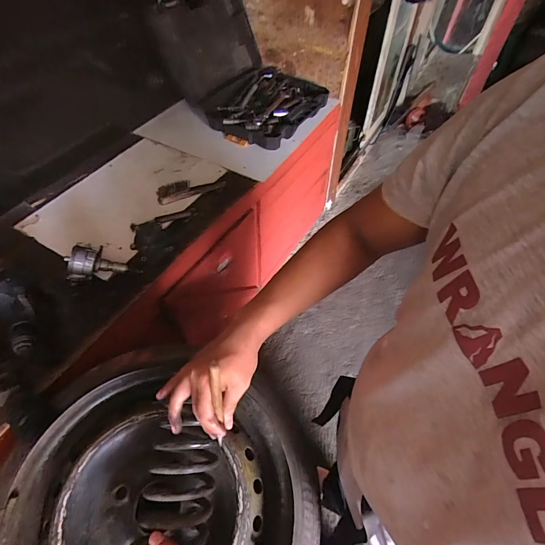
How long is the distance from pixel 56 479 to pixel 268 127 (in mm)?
1090

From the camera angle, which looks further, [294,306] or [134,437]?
[134,437]

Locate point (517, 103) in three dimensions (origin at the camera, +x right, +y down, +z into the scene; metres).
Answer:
(0.169, -0.117, 0.228)

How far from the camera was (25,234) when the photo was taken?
0.911 metres

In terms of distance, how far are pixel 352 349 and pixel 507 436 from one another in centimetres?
128.2

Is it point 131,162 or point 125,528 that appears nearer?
point 125,528

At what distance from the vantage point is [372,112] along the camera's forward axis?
196.7 centimetres

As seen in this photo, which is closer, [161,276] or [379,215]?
[379,215]

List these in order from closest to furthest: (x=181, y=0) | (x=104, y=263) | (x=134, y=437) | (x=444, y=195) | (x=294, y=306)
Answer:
(x=444, y=195), (x=294, y=306), (x=134, y=437), (x=104, y=263), (x=181, y=0)

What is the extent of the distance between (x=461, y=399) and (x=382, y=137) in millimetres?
2322

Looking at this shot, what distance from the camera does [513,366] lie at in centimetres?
20.3

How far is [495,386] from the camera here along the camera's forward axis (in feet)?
0.708

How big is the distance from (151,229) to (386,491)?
2.564 ft

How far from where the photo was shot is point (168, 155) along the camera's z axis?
1121 mm

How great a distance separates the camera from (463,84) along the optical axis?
2.147 metres

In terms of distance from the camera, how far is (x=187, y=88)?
1321 millimetres

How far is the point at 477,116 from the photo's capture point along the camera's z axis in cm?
25.4

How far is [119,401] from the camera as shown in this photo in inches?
21.08

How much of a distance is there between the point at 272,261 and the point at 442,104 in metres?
1.711

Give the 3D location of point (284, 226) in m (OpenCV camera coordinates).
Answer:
(0.054, -0.209, 1.482)

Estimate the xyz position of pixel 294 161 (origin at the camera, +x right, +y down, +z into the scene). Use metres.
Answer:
(0.080, -0.411, 1.221)

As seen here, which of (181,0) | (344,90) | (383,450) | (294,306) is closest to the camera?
(383,450)

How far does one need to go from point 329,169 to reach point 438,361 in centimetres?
147.5
